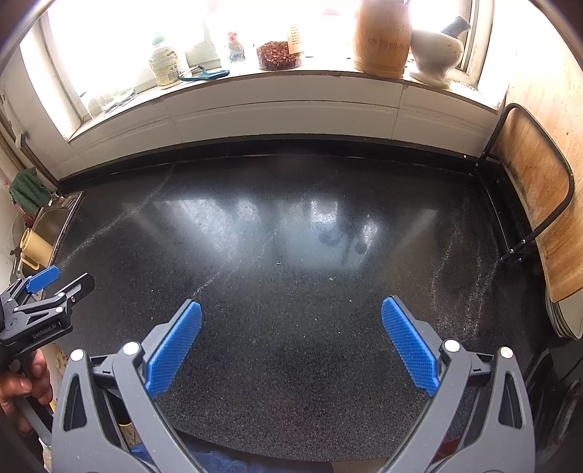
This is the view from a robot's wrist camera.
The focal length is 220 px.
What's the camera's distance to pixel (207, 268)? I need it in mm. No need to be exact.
314 millimetres.
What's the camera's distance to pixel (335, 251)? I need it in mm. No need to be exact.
311 millimetres.
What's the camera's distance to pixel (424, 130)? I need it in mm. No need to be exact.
328 millimetres.
